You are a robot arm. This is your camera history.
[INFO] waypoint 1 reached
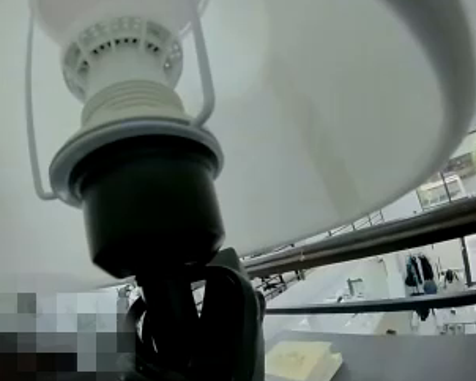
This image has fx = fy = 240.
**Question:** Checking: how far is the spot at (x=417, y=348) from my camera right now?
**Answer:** Looks like 398 millimeters.

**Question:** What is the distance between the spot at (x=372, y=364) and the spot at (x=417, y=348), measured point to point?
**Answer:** Just about 114 millimeters.

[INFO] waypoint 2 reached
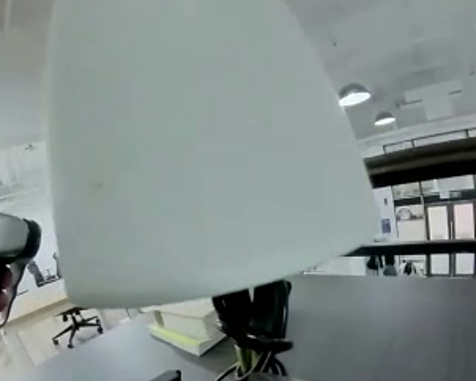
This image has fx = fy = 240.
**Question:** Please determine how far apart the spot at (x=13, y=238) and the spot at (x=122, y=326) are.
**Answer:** roughly 561 millimeters

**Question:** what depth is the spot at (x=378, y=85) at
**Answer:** 5251 millimeters.

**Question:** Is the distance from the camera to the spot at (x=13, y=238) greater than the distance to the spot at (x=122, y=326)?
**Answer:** No

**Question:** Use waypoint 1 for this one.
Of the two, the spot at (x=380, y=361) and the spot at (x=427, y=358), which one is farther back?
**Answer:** The spot at (x=380, y=361) is deeper.

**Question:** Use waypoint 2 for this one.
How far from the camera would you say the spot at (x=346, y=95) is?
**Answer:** I'd say 3665 millimeters.

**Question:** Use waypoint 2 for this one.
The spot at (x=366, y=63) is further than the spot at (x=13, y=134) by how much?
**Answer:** It's 2795 millimeters deeper.

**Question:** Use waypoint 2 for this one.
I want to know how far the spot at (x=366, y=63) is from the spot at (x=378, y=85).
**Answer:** It's about 923 millimeters.

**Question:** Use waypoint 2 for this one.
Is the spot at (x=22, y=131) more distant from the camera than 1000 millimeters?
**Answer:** Yes

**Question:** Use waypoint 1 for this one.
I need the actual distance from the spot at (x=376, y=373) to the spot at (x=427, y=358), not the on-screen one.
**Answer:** Somewhere around 122 millimeters.

